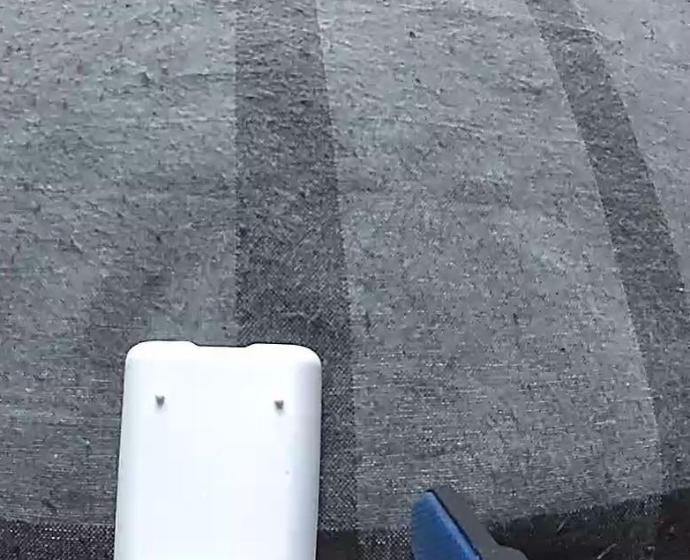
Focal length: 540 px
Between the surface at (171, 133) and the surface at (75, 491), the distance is 4.0 in.
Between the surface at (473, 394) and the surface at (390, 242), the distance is 1.8 in.
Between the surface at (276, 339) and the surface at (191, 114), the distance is 2.9 in.
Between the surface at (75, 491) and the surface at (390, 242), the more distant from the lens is the surface at (390, 242).
